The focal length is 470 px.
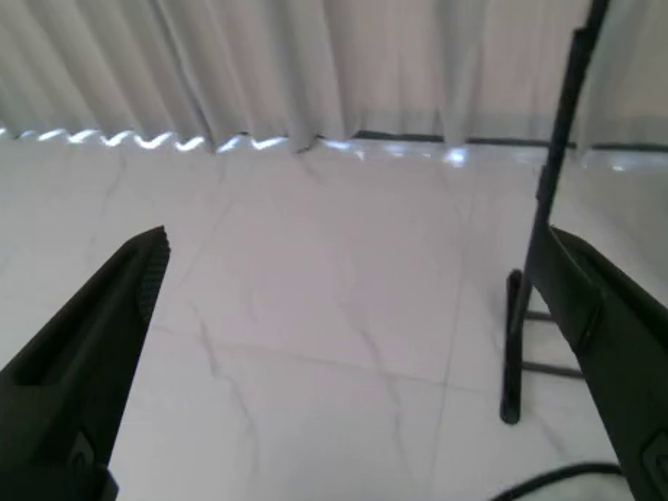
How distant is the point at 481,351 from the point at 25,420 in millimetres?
1144

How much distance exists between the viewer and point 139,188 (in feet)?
5.832

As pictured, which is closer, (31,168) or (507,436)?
(507,436)

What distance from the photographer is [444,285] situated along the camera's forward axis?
129.9 cm

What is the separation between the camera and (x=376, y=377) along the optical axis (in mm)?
1146

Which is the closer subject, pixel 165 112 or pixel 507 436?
pixel 507 436

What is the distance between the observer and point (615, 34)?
51.92 inches

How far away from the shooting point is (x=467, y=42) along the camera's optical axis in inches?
56.33

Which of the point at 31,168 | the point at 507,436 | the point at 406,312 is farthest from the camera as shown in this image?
the point at 31,168

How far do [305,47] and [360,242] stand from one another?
0.659 m

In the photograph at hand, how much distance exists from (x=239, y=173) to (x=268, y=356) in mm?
795

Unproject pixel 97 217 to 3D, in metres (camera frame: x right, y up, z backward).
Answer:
(-0.876, 0.121, -1.704)

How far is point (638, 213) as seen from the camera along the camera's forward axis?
1373 mm

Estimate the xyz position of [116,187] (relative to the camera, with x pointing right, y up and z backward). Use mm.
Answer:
(-853, 247, -1808)

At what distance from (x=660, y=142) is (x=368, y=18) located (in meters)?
0.985

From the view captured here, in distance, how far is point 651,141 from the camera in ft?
4.961

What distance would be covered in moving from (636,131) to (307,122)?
1.064m

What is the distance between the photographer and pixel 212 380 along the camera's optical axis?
1.188m

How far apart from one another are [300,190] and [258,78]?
1.355ft

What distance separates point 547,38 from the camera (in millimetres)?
1383

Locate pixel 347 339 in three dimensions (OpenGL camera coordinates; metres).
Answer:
(0.033, -0.232, -1.225)

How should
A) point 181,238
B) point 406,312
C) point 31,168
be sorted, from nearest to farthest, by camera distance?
point 406,312 < point 181,238 < point 31,168

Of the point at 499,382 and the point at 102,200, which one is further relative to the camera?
the point at 102,200
